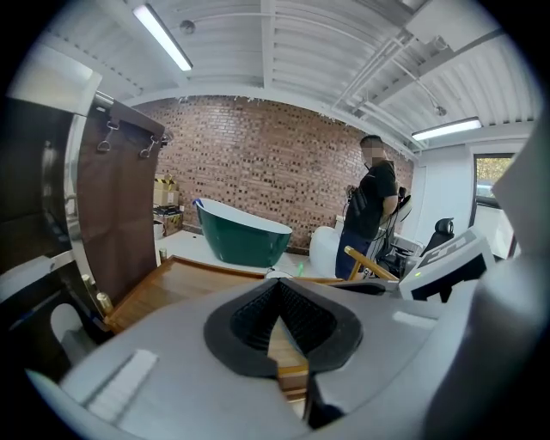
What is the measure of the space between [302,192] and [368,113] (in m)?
1.76

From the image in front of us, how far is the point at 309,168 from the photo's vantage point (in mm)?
1960

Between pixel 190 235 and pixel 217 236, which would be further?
pixel 190 235

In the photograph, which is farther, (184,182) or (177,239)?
(184,182)

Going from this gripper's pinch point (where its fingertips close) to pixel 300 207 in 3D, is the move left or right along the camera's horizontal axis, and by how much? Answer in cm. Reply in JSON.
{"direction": "right", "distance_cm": 38.6}

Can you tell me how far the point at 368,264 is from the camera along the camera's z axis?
360 mm

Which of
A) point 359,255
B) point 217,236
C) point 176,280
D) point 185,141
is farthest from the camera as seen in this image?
point 185,141

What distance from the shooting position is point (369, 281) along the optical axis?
0.13m

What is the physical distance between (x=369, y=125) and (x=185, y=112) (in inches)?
131.64

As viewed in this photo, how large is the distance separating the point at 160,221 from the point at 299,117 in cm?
269.5

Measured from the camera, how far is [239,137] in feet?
5.94

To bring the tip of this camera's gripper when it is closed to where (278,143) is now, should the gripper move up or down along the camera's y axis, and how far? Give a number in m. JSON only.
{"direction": "up", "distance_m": 1.180}

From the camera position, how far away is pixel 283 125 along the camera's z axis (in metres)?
1.81

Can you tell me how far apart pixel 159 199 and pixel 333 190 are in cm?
270.7

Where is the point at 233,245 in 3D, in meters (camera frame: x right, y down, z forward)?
(-0.479, 0.328, 1.392)

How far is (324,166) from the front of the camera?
6.449 ft

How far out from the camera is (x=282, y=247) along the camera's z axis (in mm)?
1592

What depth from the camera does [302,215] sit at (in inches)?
82.71

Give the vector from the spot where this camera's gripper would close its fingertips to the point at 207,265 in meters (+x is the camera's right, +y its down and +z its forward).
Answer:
(-0.228, 0.104, 0.263)

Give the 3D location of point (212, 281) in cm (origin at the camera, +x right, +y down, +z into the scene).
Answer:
(-18.2, 18.8, 32.7)

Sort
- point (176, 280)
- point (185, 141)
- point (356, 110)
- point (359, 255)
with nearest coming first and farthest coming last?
point (176, 280) < point (359, 255) < point (356, 110) < point (185, 141)

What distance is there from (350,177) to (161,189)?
9.842ft

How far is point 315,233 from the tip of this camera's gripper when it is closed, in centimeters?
186.4

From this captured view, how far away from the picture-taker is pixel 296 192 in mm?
2023

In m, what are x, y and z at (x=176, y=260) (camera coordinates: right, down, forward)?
(-0.322, 0.145, 0.347)

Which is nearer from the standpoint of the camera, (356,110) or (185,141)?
(356,110)

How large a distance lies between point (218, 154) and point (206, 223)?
117.9 centimetres
